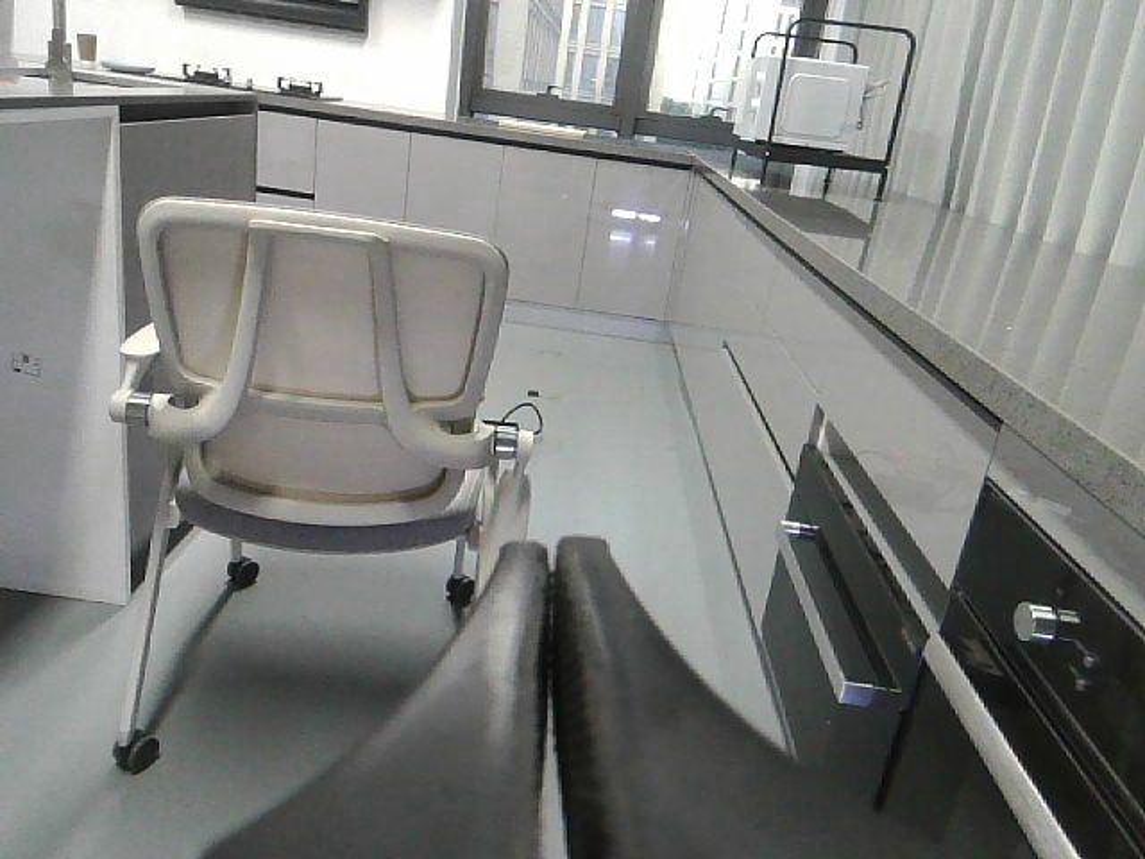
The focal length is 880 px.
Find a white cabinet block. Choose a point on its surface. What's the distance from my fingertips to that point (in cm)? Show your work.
Where the fingertips would meet: pixel (556, 609), depth ≈ 12.0 cm
White cabinet block: pixel (546, 187), depth ≈ 379.9 cm
Ahead = object depth - fingertip depth = 379.9 - 12.0 = 367.9 cm
Right of the fingertips ≈ -3.4 cm
Down from the fingertips ≈ -89.3 cm
Distance = √(ahead² + right² + down²) = √(367.9² + (-3.4)² + (-89.3)²) = 378.6 cm
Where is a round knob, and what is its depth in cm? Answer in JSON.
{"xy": [1040, 625], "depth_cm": 70.8}
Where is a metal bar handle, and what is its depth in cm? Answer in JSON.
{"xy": [852, 689], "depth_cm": 105.6}
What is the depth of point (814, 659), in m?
1.320
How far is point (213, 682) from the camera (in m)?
1.496
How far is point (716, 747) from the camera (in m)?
0.071
